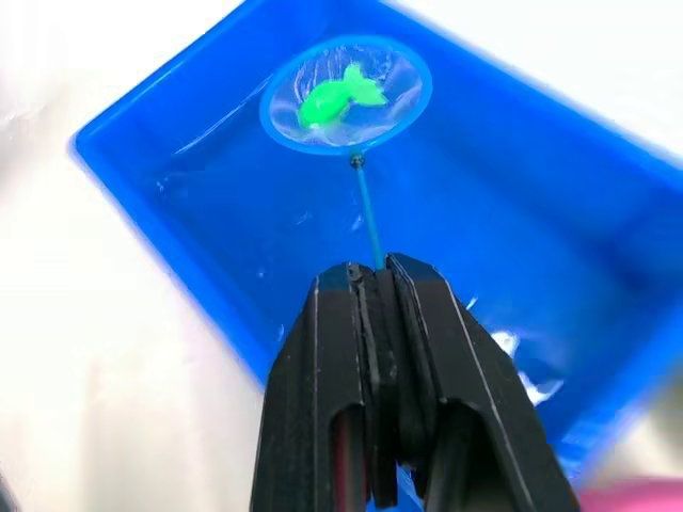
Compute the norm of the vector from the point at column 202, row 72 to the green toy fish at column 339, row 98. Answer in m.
0.137 metres

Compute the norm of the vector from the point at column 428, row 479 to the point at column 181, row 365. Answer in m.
0.243 metres

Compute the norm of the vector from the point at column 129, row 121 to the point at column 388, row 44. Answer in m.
0.175 metres

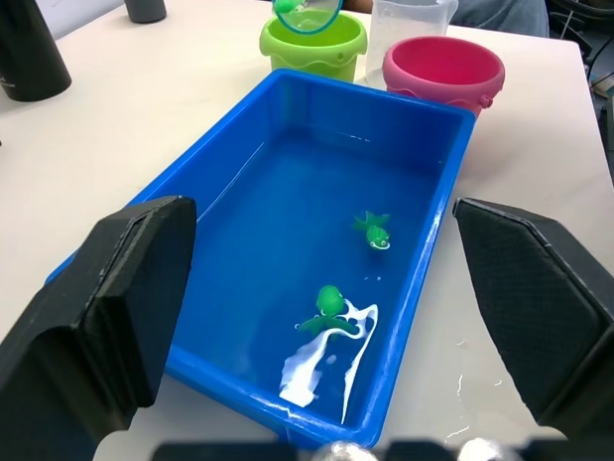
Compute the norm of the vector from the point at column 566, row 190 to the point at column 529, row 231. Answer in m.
0.368 metres

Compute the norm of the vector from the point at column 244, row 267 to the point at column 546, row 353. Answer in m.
0.243 metres

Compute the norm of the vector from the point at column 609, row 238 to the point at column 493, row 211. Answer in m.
0.330 metres

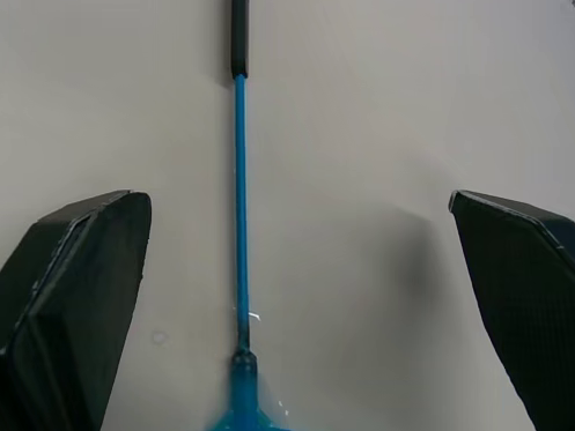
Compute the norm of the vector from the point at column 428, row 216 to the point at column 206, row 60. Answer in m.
0.067 metres

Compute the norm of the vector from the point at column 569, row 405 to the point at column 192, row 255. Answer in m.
0.073 metres

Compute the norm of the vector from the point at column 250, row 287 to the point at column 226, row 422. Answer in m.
0.027 metres

